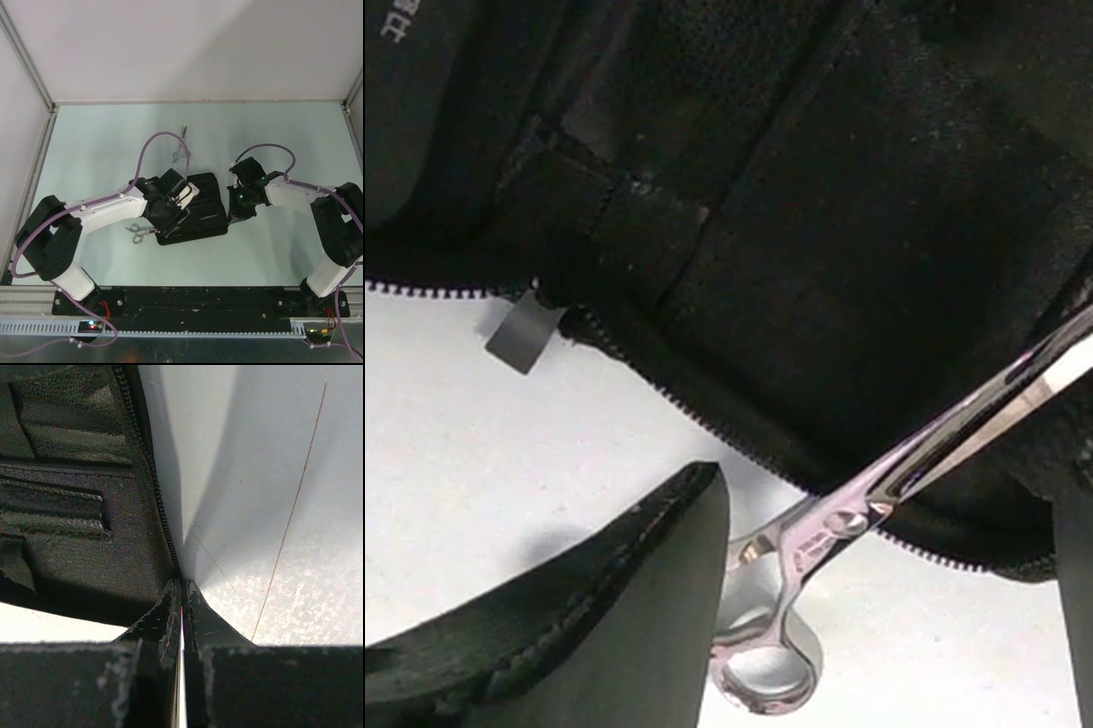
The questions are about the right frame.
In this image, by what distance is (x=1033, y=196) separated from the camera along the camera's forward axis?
0.13 m

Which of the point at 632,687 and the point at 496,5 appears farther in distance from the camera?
the point at 496,5

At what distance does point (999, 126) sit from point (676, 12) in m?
0.05

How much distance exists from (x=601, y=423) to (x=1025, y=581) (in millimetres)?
87

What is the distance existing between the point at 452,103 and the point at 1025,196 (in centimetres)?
8.3

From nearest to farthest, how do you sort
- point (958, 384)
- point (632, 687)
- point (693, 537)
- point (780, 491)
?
point (632, 687)
point (693, 537)
point (958, 384)
point (780, 491)

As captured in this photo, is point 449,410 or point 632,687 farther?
point 449,410

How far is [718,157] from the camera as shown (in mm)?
142

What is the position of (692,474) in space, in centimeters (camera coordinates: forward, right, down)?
(14.0, -0.5, 1.6)

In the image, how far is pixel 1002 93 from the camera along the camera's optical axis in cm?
12.3

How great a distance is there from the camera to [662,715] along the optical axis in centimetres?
11.2

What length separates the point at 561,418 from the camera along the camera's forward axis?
189 mm

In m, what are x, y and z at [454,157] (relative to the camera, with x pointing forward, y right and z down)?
(0.148, -0.039, -0.030)

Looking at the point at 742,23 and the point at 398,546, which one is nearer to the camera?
the point at 742,23

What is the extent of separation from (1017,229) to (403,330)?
11.3cm

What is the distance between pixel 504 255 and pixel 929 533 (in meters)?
0.09

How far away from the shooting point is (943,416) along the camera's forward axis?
0.15 meters

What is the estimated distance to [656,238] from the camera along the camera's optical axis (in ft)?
0.50

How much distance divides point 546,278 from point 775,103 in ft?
0.16

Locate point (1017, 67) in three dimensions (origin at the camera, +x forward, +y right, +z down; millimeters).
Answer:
(120, 38, -39)

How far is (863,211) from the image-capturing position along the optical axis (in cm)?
14.0

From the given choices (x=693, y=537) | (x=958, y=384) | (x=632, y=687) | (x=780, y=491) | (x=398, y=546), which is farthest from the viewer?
(x=398, y=546)

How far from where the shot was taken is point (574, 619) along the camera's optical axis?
0.289 ft
